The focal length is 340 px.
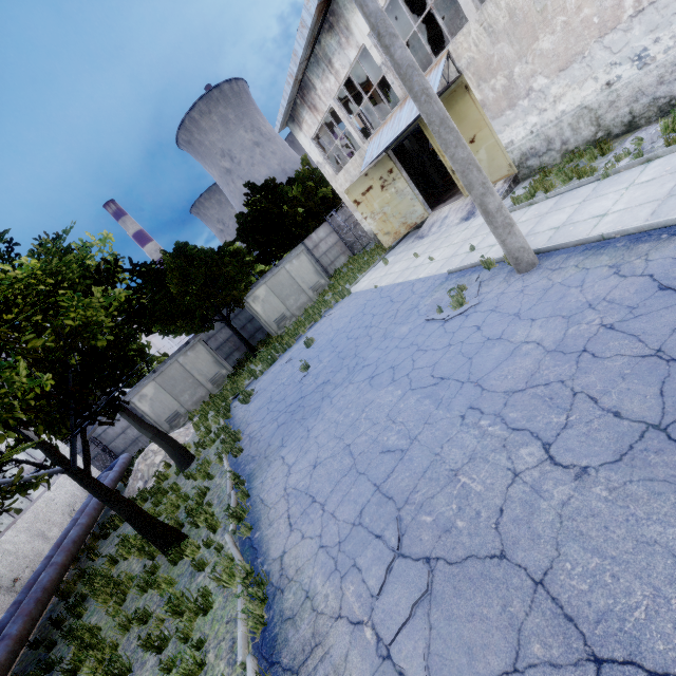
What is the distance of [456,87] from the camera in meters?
12.3

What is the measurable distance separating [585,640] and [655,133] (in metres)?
10.7

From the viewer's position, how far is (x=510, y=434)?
14.7 ft

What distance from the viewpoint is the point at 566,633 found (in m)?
2.69

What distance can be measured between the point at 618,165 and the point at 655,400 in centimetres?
751

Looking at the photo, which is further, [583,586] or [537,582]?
[537,582]

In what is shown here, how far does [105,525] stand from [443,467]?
636 inches

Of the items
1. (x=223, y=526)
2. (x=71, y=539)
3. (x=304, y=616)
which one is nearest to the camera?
(x=304, y=616)

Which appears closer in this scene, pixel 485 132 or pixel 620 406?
pixel 620 406

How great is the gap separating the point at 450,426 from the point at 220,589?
501 centimetres

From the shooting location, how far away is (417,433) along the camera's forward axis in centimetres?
574

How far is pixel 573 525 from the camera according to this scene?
10.6ft

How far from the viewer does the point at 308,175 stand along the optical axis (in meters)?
29.7

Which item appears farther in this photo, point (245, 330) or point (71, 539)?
point (245, 330)

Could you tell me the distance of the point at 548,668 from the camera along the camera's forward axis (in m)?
2.61

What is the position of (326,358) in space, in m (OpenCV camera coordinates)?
(-0.40, 0.75, 12.26)

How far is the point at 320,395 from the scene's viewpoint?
994cm

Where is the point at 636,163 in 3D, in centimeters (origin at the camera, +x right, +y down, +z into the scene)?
(692, -406, 784)

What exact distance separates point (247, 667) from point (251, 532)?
2.61 metres

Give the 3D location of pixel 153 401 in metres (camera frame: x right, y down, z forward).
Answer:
(-11.12, 3.86, 20.39)

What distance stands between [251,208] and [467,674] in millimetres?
28507

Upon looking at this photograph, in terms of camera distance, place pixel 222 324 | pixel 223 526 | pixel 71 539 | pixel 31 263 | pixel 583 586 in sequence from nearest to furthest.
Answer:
pixel 583 586
pixel 31 263
pixel 223 526
pixel 71 539
pixel 222 324

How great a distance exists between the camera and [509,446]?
436cm
